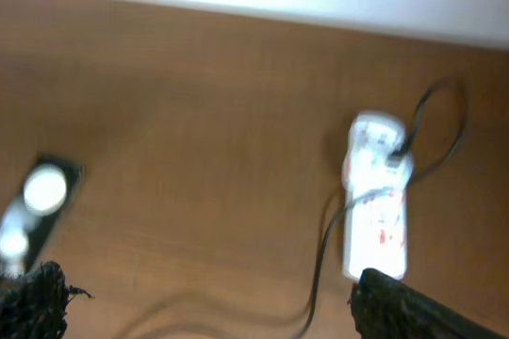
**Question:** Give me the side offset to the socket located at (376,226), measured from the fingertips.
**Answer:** right by 191 mm

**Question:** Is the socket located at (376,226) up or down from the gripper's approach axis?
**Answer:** down

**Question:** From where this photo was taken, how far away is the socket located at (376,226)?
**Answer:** approximately 358 mm

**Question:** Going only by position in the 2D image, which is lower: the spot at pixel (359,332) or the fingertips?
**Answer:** the spot at pixel (359,332)

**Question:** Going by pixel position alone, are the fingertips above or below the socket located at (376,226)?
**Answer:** below

